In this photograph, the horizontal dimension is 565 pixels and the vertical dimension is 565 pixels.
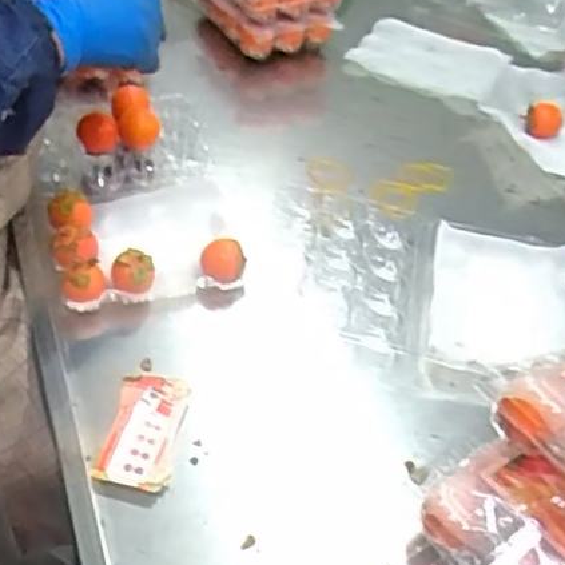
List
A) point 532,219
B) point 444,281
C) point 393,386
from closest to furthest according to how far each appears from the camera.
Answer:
1. point 393,386
2. point 444,281
3. point 532,219

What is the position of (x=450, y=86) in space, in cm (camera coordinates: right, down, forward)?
(22.0, -25.8, 105.7)

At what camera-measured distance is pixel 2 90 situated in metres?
0.572

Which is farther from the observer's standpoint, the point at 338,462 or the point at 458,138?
the point at 458,138

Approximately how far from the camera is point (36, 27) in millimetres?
605

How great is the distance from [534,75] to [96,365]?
691mm

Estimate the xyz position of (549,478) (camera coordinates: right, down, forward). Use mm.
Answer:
(186, 137, 582)

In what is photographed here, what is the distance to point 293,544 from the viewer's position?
0.606m

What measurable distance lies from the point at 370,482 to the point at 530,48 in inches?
31.39

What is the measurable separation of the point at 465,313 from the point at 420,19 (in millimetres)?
608

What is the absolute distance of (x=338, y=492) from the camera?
0.640 meters

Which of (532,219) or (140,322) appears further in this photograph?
(532,219)

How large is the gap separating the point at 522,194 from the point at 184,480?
53.4 cm

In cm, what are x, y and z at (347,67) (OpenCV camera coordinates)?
(8.6, -28.6, 105.6)

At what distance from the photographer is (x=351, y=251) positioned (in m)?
0.821

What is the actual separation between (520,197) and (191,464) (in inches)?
20.46

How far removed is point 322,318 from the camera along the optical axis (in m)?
0.757

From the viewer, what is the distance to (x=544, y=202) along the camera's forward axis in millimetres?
931

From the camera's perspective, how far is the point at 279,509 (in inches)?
24.65

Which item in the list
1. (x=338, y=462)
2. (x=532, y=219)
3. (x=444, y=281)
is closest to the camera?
(x=338, y=462)

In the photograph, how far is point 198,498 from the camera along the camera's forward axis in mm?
626

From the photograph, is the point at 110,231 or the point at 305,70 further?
the point at 305,70

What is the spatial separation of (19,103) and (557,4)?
35.35 inches
